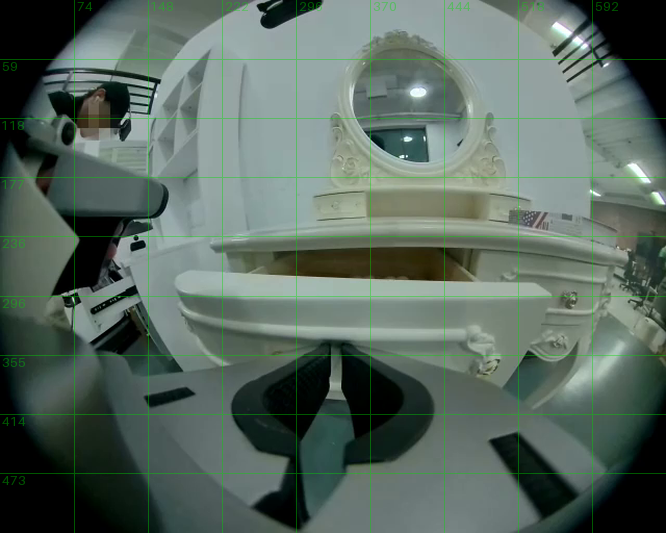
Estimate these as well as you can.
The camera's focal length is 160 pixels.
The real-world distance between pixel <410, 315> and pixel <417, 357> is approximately 3.6 cm.
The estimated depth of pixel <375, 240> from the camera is 18.5 cm.
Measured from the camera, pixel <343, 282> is 10.9 cm away.
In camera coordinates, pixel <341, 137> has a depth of 49.8 cm.
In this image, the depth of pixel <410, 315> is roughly 9.4 cm.
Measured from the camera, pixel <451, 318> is 8.8 cm away.
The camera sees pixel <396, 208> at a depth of 48.8 cm.
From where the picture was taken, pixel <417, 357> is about 9.7 cm away.
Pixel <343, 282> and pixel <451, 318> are 7.7 cm apart.
